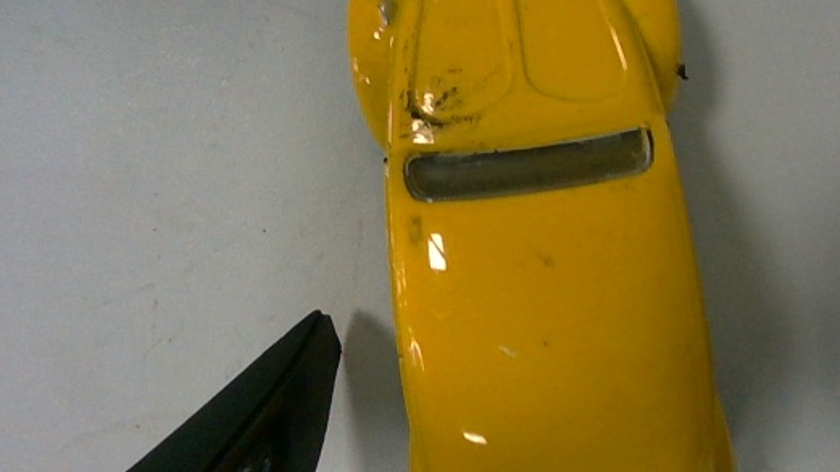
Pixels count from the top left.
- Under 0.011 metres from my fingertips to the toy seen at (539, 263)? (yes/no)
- No.
